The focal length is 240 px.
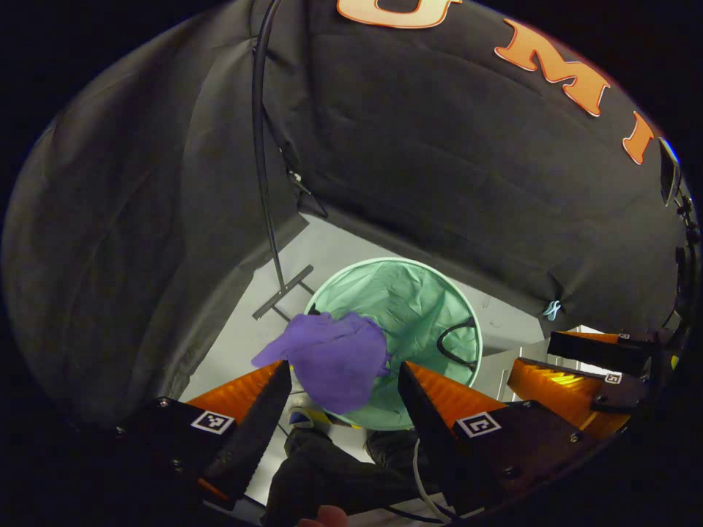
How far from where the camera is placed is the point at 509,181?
53.0cm

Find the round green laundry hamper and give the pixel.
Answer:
[419,293]

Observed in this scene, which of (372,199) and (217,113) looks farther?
(372,199)

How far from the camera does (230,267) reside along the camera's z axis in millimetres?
811

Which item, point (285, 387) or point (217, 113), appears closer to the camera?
point (285, 387)

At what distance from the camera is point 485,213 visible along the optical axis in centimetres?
66.4

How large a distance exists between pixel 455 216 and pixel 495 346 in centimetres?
72.3

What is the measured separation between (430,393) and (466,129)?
64.6 centimetres

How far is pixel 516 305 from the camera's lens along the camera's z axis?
956 mm

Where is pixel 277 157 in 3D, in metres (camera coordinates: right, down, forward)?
(-0.268, -0.440, 0.747)

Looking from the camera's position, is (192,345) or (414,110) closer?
(414,110)

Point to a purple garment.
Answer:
(334,356)

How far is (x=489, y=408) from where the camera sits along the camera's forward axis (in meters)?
0.081

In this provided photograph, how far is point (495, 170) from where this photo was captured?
523 mm

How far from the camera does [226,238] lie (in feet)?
2.416

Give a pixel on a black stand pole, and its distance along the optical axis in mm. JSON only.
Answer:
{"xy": [262, 168], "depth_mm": 394}

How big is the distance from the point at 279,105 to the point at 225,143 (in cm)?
22.6

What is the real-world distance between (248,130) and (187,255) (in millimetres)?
493

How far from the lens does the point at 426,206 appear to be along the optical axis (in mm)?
739

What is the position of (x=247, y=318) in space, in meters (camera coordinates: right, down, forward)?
(-0.403, 0.240, 0.825)
